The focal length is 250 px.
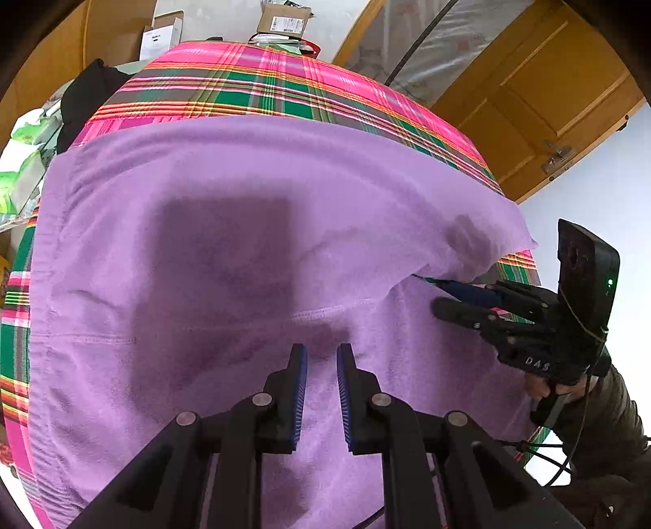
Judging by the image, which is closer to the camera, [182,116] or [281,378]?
[281,378]

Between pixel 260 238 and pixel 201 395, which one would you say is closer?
pixel 201 395

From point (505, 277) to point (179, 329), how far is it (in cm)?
37.3

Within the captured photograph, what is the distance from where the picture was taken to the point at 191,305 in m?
0.116

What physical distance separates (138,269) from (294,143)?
139mm

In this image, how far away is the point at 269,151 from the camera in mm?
161

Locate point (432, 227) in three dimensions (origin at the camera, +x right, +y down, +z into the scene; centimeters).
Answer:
(9.2, -4.9, 19.6)

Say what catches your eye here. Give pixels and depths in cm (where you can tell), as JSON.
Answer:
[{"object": "purple fleece garment", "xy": [228, 252], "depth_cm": 13.4}, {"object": "wooden door", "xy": [549, 94]}]

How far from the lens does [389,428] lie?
0.062 m

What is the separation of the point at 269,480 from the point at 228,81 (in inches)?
14.82

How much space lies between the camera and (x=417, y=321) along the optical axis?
17.9 cm

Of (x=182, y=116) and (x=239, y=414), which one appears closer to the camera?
(x=239, y=414)

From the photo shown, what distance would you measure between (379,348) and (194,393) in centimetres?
11.4

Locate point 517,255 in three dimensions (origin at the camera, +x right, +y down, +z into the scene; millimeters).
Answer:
(338, -52, 340)

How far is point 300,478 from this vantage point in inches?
4.26

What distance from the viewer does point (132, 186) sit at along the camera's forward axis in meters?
0.119

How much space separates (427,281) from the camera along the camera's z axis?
0.658ft

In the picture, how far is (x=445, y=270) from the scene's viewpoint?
19.8 centimetres
